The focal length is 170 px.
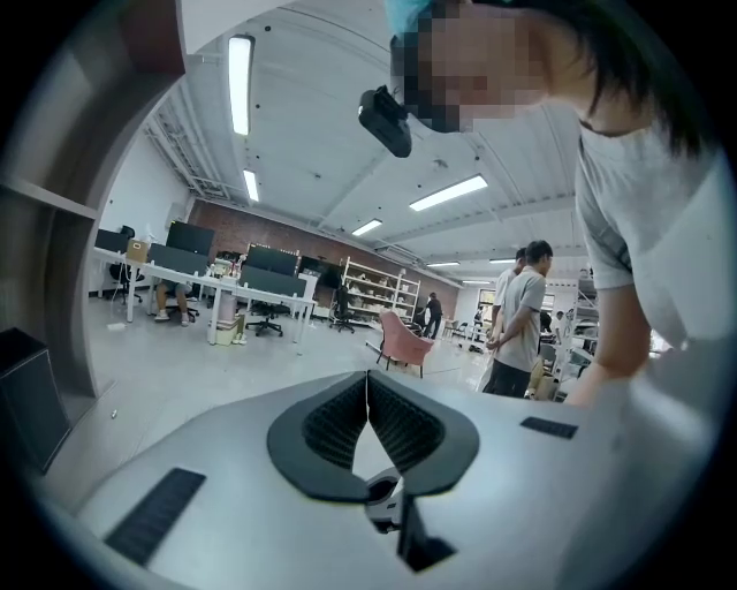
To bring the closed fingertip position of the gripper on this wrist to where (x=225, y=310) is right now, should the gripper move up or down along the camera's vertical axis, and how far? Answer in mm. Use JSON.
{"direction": "down", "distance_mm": 179}

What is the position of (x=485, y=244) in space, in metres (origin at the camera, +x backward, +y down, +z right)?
(-3.801, -1.186, 2.997)

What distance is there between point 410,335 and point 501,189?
251.2cm

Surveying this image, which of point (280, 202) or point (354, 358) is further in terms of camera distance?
point (280, 202)

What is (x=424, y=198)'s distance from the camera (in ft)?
7.348

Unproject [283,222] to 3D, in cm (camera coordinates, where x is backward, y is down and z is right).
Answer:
(-412.8, -181.0, -217.2)

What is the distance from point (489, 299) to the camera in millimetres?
4616

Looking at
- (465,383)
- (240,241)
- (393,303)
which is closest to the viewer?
(465,383)

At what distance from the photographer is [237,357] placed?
158.2cm

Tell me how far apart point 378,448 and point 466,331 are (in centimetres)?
506.2

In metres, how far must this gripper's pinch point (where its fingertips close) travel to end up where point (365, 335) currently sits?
4.210

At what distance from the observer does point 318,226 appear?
4374mm

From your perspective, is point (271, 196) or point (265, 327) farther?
point (271, 196)

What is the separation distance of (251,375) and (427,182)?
3378 millimetres

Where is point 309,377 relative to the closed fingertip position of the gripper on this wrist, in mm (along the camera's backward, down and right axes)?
(-1571, 857, -617)

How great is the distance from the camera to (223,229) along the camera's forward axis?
3502mm

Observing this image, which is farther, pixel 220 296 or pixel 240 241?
pixel 240 241

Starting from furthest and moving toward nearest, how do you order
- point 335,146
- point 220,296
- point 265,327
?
point 265,327 → point 335,146 → point 220,296

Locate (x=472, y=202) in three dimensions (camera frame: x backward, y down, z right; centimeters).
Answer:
(-248.7, -152.5, 180.3)

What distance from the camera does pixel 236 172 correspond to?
2588 millimetres

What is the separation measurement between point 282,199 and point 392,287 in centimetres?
374.0

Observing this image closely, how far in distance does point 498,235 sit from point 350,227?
3.606 m

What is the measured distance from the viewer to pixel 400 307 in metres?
5.166

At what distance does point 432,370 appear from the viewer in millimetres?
2709

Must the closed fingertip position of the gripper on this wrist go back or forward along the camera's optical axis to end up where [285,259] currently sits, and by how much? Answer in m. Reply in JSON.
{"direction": "forward", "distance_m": 1.933}

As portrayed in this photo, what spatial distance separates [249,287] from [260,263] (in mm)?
326

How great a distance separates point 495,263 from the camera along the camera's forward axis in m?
4.477
